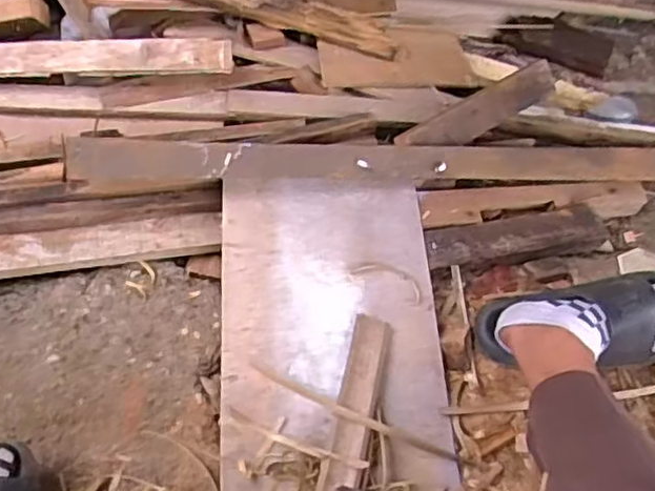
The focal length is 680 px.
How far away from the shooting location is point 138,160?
89.3 cm

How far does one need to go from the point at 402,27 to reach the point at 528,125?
291mm

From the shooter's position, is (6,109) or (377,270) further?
(6,109)

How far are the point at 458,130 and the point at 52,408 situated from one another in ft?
2.213

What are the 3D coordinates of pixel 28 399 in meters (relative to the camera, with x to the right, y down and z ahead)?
(-0.368, 0.189, 0.827)

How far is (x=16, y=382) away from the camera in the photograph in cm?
83.8

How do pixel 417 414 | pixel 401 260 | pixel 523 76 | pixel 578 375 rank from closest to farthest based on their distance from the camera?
pixel 578 375 → pixel 417 414 → pixel 401 260 → pixel 523 76

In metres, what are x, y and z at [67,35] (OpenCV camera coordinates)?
(-0.425, -0.344, 1.099)

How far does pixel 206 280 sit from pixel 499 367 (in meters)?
0.414

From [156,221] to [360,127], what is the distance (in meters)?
0.340

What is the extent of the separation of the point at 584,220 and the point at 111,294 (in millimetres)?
665

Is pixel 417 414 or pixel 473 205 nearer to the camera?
pixel 417 414

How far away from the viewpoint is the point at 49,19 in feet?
3.565

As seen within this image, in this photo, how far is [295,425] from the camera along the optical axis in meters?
0.820

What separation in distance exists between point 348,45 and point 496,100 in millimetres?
278

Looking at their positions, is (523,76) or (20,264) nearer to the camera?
(20,264)

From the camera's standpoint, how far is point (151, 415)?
83.2 cm

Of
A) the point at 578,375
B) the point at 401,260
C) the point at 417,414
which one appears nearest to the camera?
the point at 578,375

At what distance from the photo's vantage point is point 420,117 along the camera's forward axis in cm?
109.0

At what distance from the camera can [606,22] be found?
4.434 feet

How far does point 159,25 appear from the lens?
1174 millimetres

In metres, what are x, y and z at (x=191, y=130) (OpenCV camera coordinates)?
(-0.213, -0.180, 1.060)

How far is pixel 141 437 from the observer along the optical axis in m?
0.810
